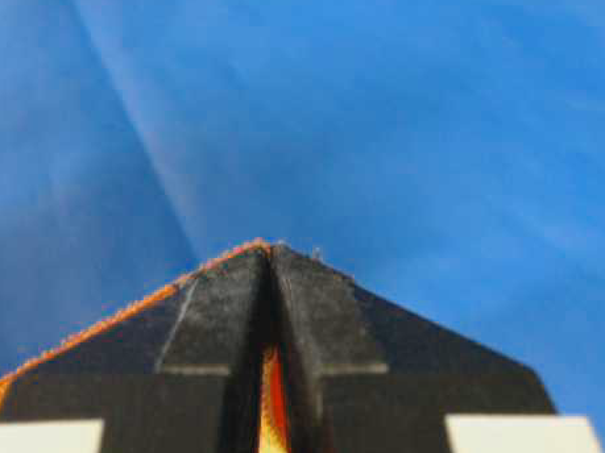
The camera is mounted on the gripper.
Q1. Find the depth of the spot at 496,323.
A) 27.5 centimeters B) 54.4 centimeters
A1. A) 27.5 centimeters

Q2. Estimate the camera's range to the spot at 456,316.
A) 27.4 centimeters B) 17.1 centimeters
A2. A) 27.4 centimeters

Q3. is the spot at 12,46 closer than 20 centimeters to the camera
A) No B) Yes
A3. A) No

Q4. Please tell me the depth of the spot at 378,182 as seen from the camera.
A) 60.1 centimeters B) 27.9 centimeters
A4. B) 27.9 centimeters

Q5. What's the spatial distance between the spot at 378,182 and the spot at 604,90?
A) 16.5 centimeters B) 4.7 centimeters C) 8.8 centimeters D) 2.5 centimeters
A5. C) 8.8 centimeters

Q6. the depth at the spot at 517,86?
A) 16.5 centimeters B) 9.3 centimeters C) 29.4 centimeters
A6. C) 29.4 centimeters

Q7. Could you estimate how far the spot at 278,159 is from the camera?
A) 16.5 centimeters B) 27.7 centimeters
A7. B) 27.7 centimeters

